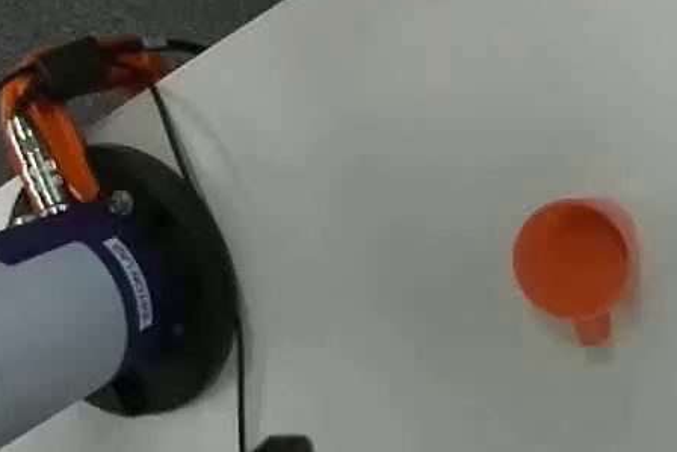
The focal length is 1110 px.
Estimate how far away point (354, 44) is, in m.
0.51
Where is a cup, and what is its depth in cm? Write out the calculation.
Position in the image: (574, 259)
Edge pixels: (574, 198), (574, 340)
Span in pixels = 340 − 198 = 142 px
Real span ≈ 7.0 cm
Depth = focal length × real span ÷ span in pixels = 1110 × 7.0 ÷ 142 = 54.7 cm
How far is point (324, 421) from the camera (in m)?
0.58
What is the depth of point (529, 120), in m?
0.52
